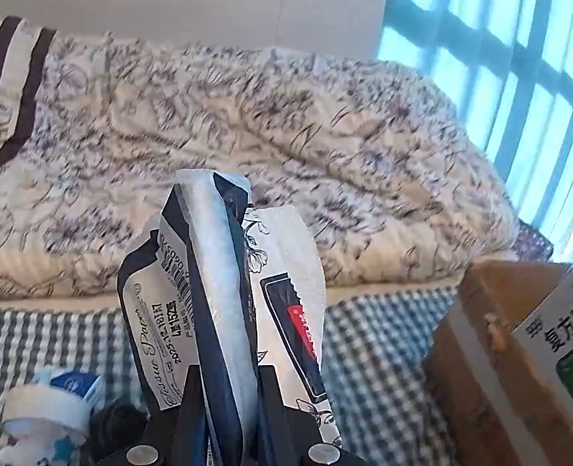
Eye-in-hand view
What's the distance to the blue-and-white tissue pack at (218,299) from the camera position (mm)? 104 millimetres
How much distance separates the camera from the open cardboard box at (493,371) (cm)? 31.7 centimetres
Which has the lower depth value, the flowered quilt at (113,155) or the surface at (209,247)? the surface at (209,247)
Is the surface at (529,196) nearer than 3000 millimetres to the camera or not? yes
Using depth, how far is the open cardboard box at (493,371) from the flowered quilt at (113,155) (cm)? 65.5 centimetres
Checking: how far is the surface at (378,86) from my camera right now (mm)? 769 millimetres
